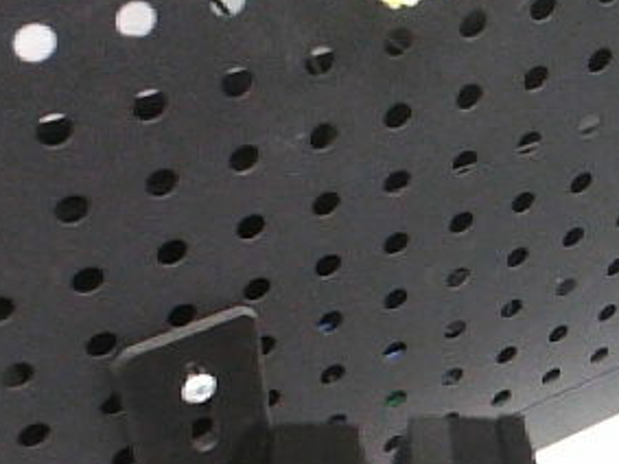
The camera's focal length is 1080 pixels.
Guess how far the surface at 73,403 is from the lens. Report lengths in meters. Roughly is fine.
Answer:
0.21 m
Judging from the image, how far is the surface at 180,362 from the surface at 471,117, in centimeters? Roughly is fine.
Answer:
8 cm
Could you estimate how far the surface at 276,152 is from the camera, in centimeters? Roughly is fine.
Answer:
20 cm
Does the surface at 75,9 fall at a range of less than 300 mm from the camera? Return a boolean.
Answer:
true
